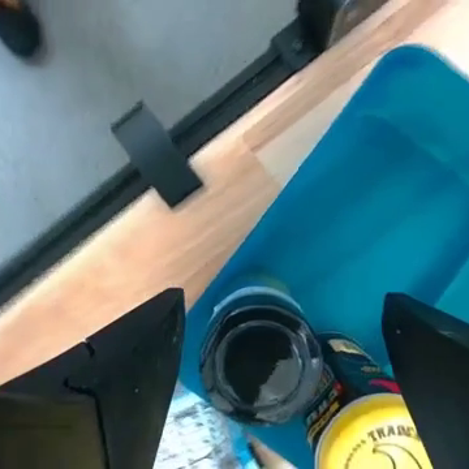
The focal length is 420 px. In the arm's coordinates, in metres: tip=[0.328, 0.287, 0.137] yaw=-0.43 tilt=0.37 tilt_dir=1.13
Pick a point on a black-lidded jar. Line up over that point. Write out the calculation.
Black-lidded jar: at (262, 364)
Spot straight below the gripper: (271, 283)
Offset right in the image ≈ -0.004 m
Offset up in the image ≈ -0.026 m
Image right, in the arm's axes = (cos(yaw), sin(yaw)) = (cos(-0.43), sin(-0.43)) = (0.909, -0.417)
Image up, in the arm's axes = (-sin(yaw), cos(yaw)) = (0.417, 0.909)
Move = offset right × image right + offset up × image up = -0.004 × (0.909, -0.417) + (-0.026) × (0.417, 0.909) = (-0.014, -0.022) m
Target = tip + move = (0.328, 0.287) + (-0.014, -0.022) = (0.314, 0.265) m
Length of the move = √((-0.014)² + (-0.022)²) = 0.026 m
Lined up before the move (within 0.02 m)? 0.026 ≥ 0.02, so no
